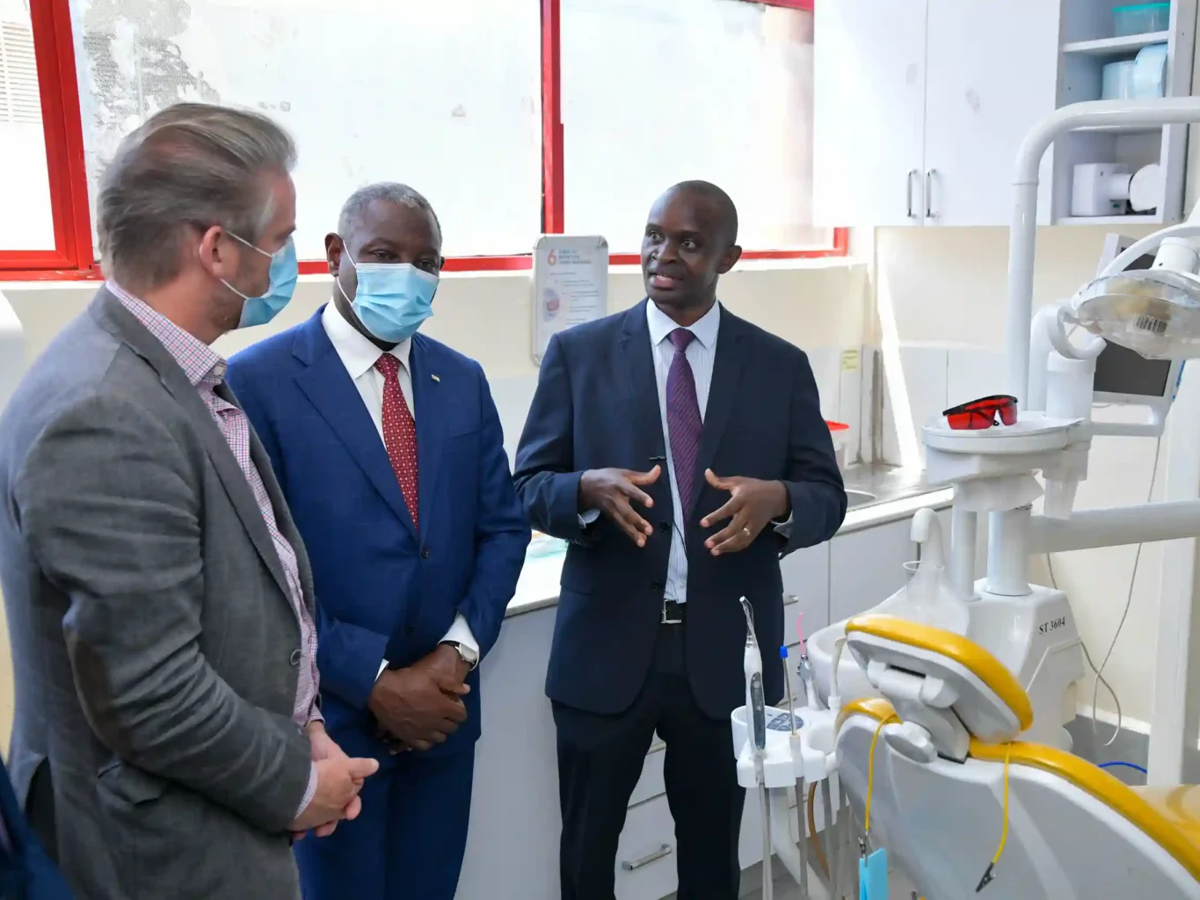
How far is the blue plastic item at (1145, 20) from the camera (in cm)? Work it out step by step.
Edge pixels: (1113, 22), (1169, 15)
Physical size ≈ 15.1 cm
Size in the image = √((1169 − 1113)² + (22 − 15)²) = 56 px
Focal length ≈ 1060 px
Distance from the camera = focal length × physical size ÷ size in the image = 1060 × 15.1 ÷ 56 = 285.8 cm
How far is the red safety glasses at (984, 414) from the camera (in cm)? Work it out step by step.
Edge pixels: (943, 415), (1017, 405)
Physical size ≈ 10.6 cm
Size in the image = √((1017 − 943)² + (415 − 405)²) = 75 px
Distance from the camera = focal length × physical size ÷ size in the image = 1060 × 10.6 ÷ 75 = 149.8 cm
